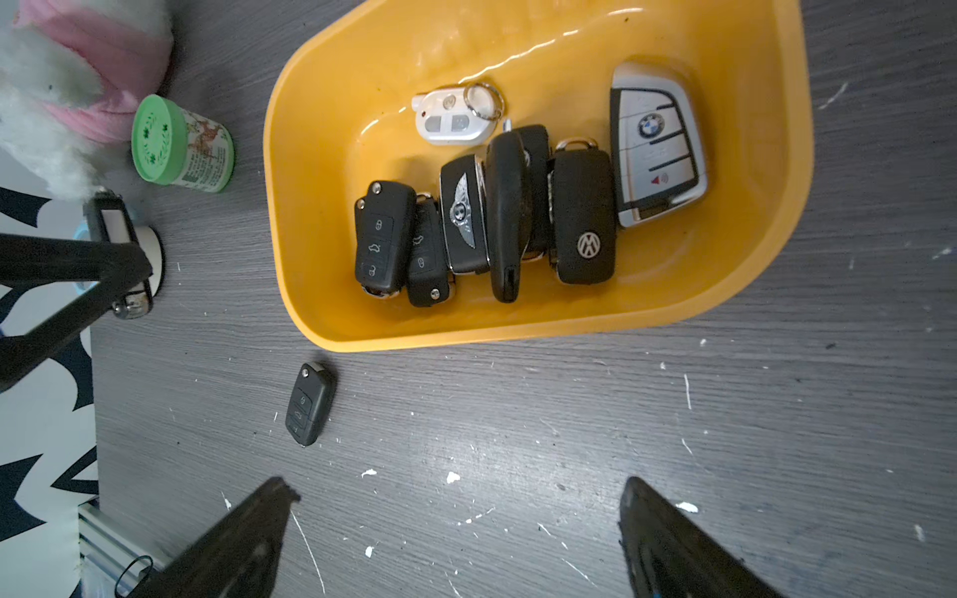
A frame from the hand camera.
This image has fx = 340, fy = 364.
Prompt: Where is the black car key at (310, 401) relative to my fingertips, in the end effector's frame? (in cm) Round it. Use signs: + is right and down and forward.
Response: [-13, +10, +15]

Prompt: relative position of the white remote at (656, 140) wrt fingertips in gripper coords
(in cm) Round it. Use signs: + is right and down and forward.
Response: [+9, -8, +11]

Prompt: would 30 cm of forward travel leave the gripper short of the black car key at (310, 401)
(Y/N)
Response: N

